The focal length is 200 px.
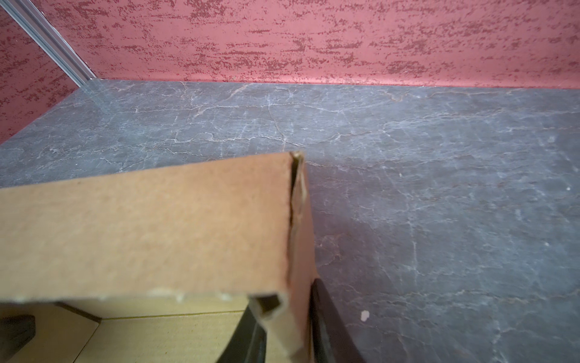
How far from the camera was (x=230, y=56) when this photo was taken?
14.67 inches

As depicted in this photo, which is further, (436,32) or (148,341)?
(436,32)

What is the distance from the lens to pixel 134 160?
294 mm

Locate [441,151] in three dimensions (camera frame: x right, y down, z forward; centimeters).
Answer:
(16.8, -2.5, 22.0)

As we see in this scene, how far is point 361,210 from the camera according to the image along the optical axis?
196 mm

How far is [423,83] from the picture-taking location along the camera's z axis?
0.291 metres

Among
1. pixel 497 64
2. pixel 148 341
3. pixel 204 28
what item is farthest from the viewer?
pixel 204 28

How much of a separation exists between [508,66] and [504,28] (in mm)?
51

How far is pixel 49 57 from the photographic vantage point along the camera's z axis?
18.59 inches

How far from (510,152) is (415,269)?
0.162 metres

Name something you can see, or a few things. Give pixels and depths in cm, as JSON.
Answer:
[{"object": "pale inner floor", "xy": [173, 336], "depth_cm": 17.5}, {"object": "red wall", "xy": [314, 37], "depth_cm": 30.6}]

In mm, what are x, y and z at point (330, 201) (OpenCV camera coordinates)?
(45, 24, 207)

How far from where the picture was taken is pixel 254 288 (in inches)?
2.39

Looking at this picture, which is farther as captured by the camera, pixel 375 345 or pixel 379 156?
pixel 379 156

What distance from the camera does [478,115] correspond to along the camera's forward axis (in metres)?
0.240

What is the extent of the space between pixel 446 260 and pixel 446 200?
0.054 metres

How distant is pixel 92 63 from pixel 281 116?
1.786 feet

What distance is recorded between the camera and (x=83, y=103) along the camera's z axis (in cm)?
42.9
